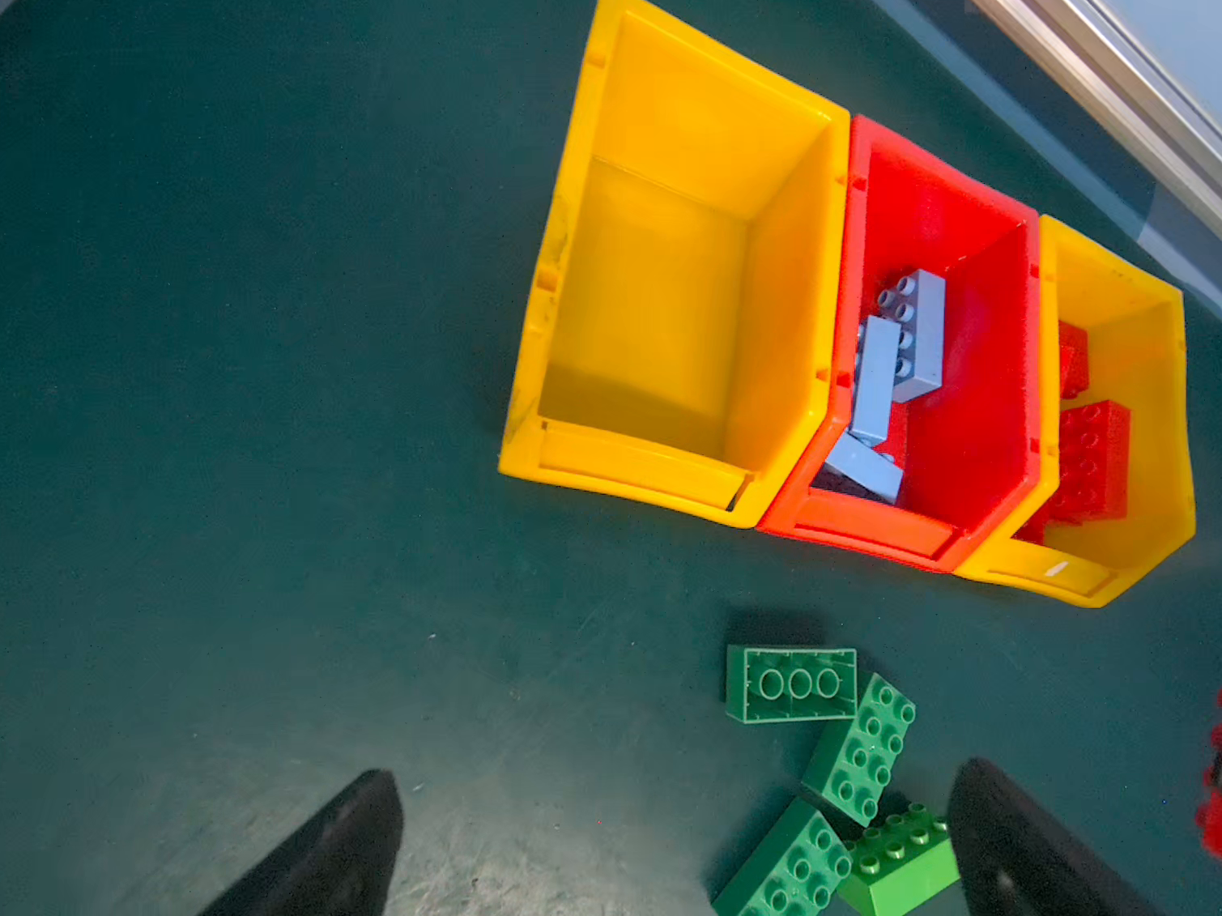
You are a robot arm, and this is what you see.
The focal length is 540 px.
If only a small patch of counter is free, is the yellow bin near (x=671, y=384) the better one to put there rather than the green lego near (x=860, y=745)? no
If a label said the green lego near (x=860, y=745) is shorter than the yellow bin near (x=671, y=384), would the label be inaccurate? no
